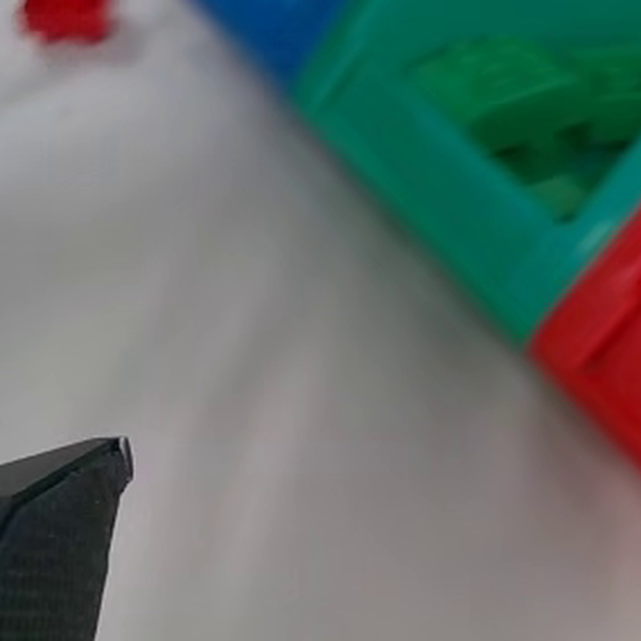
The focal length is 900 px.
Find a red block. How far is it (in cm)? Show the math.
Pixel: (64, 7)
Edge pixels: (21, 7), (111, 11)
Size in the image = sqrt((111 - 21)**2 + (11 - 7)**2) = 90 px
Actual size ~ 3.3 cm
Depth = focal length * actual size / size in the image = 900 * 3.3 / 90 = 33.0 cm
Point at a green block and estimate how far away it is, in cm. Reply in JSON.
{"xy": [506, 89], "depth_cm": 27.3}
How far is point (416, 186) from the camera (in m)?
0.247
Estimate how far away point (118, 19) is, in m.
0.365
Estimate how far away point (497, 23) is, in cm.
28.8
